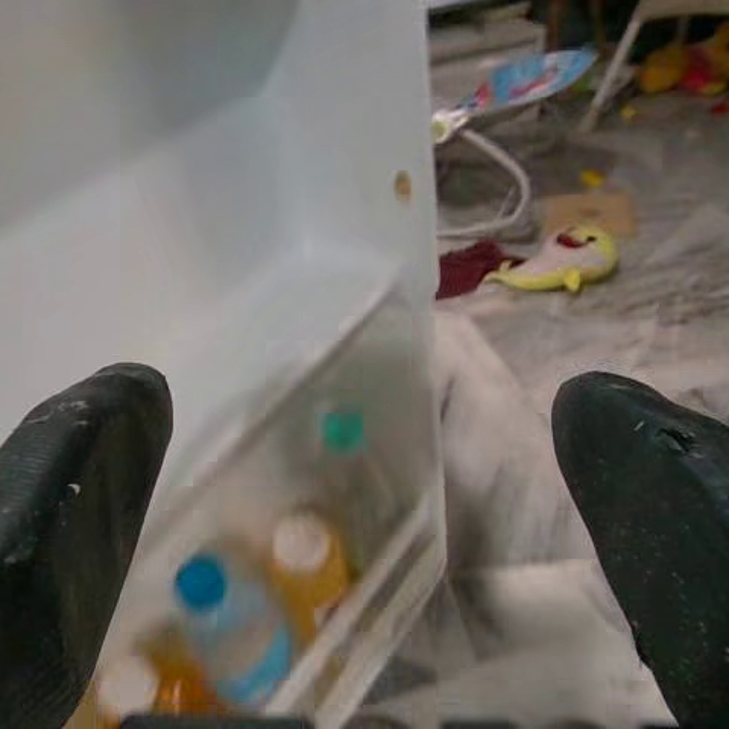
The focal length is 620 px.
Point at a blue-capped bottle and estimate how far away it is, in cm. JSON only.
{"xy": [234, 626], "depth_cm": 39.9}
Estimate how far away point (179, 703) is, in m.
0.359
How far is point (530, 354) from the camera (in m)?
1.123
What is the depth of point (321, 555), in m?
0.447
